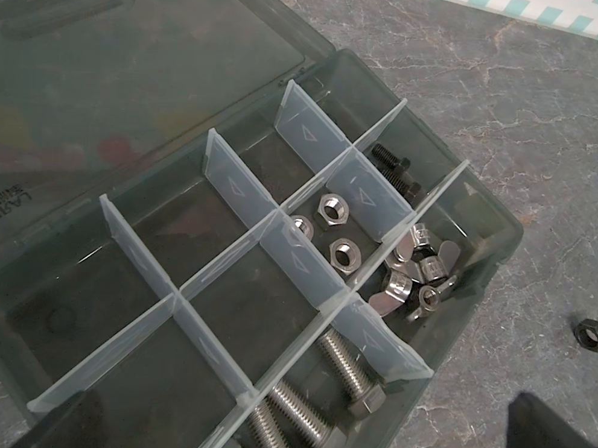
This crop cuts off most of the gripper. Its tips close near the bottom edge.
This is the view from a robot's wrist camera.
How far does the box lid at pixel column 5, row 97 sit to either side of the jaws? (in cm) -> left 20.3 centimetres
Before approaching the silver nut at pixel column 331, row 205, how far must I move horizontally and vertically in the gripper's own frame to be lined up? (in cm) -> right 2.7 centimetres and down 6.4 centimetres
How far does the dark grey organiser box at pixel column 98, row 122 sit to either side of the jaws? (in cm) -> left 14.4 centimetres
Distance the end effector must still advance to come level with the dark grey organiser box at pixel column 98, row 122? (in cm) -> 22.2 centimetres
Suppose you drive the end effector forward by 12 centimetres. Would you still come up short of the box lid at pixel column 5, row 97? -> yes
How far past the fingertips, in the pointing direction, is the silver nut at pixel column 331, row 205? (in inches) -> 8.3 inches
